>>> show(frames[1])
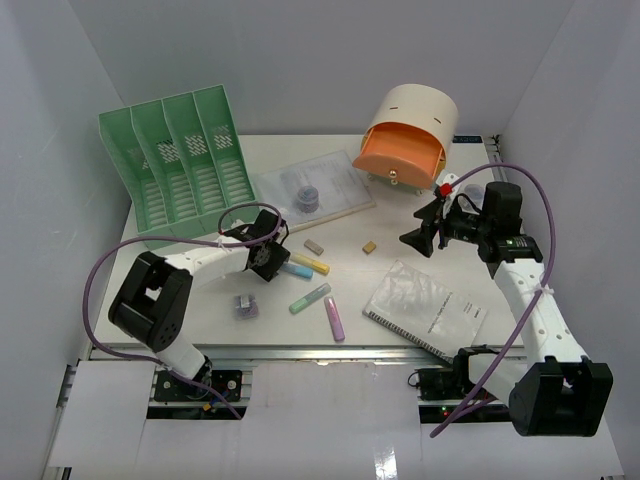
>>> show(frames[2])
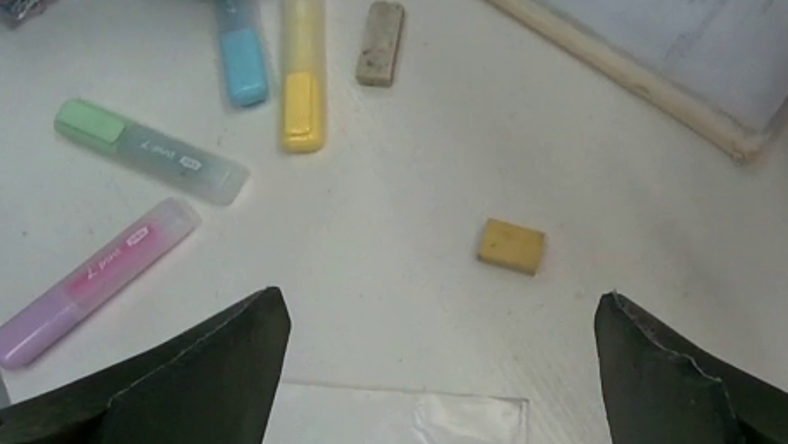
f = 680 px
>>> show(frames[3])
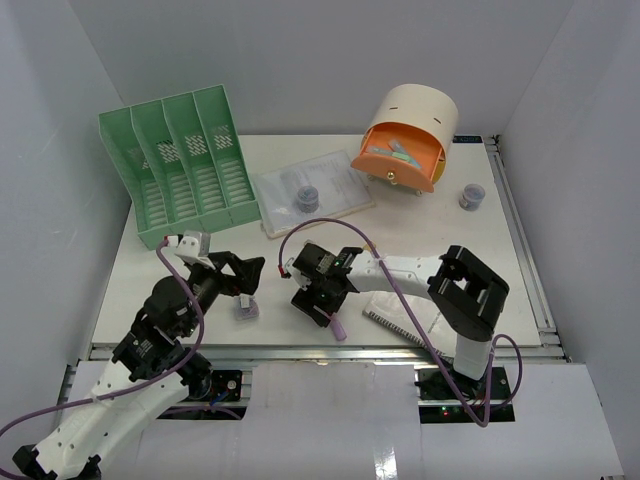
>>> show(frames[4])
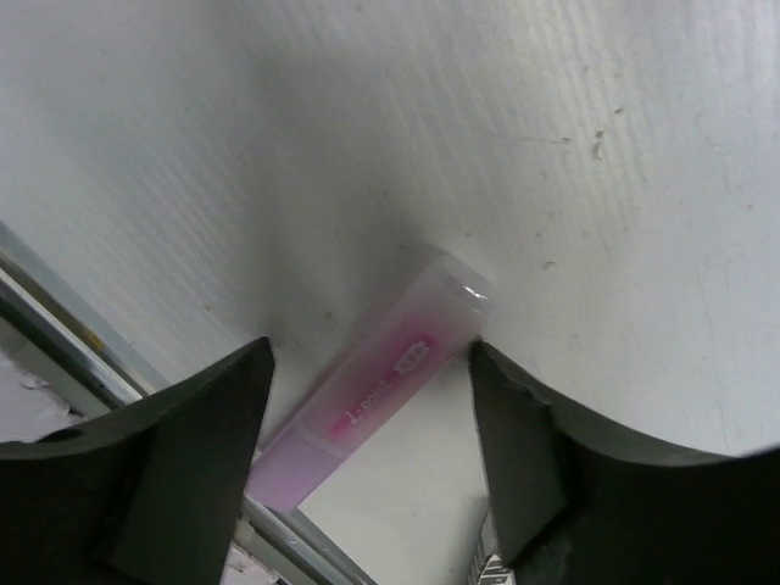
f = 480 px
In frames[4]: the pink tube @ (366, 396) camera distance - 14.7 cm
